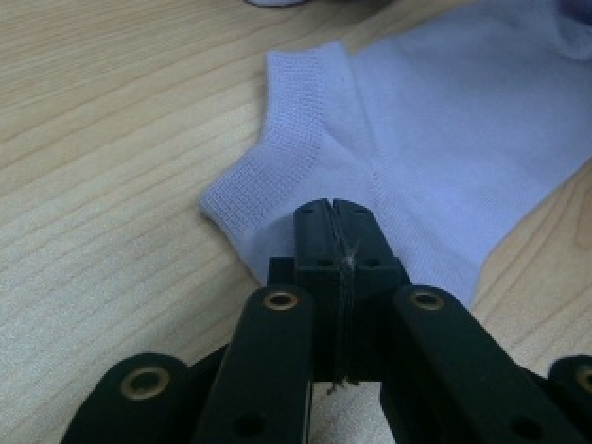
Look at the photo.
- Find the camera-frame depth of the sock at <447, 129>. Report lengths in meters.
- 0.141 m
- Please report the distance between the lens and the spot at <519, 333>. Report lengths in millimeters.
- 114 mm
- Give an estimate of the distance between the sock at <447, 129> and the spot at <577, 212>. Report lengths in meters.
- 0.052 m
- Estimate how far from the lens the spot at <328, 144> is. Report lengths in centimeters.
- 12.4 cm
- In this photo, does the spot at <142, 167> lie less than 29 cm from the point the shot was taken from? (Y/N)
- Y
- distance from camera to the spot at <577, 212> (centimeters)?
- 13.8 cm
